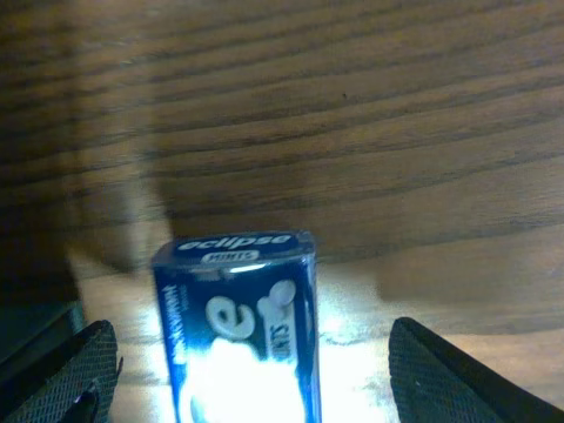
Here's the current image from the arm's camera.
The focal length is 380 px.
In this image, the depth of pixel (370, 239) is roughly 0.11 meters.
Pixel (294, 270) lies at roughly 0.09 meters from the camera.
In this image, the depth of pixel (203, 371) is roughly 0.09 meters.
Judging by eye, pixel (206, 26) is 0.10 meters from the camera.
Measured from the camera, pixel (102, 268) is 0.11 meters away.
